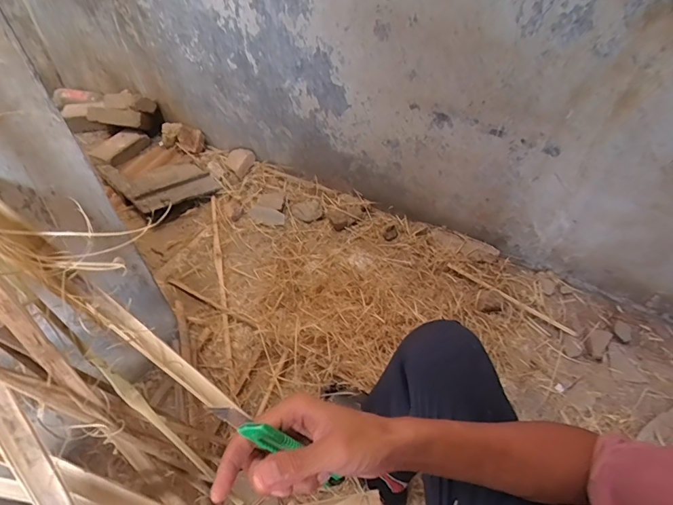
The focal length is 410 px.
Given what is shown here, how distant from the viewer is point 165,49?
1.39 metres

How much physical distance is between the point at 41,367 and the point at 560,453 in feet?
2.03

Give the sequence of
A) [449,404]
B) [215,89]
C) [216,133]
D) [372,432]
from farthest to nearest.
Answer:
1. [216,133]
2. [215,89]
3. [449,404]
4. [372,432]

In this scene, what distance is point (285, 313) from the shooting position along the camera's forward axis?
1103 mm

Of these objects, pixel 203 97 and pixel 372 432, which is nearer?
pixel 372 432

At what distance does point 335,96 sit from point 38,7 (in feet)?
4.31

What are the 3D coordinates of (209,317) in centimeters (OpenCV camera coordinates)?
(-34.3, 17.6, 110.6)

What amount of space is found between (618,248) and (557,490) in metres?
0.86

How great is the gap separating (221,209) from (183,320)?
1.454 feet

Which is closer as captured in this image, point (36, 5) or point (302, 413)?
point (302, 413)

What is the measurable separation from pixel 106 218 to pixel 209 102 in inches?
34.39

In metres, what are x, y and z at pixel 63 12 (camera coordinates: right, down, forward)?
(-1.029, -0.903, 1.535)

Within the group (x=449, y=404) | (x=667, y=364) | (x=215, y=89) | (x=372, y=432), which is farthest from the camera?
(x=215, y=89)

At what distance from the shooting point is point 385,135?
1.17 meters

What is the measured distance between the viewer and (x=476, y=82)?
0.96m

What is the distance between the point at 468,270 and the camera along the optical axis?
117.7 centimetres

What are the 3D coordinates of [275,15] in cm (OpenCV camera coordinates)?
(-16.7, -64.2, 110.7)

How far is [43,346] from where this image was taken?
0.50m

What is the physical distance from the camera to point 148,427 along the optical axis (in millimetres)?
663

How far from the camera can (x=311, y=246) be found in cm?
127.7

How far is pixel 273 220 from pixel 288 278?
0.24 meters

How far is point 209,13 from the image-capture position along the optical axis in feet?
3.97
